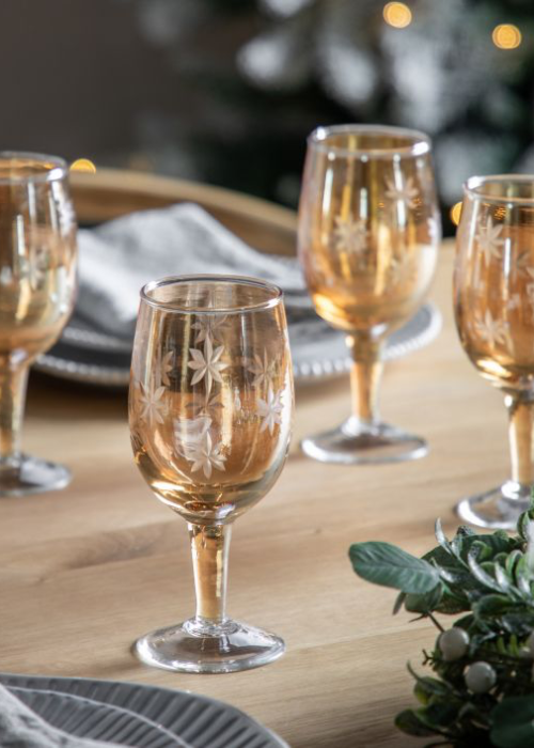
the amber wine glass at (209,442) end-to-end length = 16 cm
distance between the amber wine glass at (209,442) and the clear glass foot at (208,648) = 9 cm
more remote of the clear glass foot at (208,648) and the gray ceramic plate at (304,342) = the gray ceramic plate
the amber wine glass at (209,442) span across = 6 cm
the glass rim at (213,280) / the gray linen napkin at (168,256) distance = 39 cm
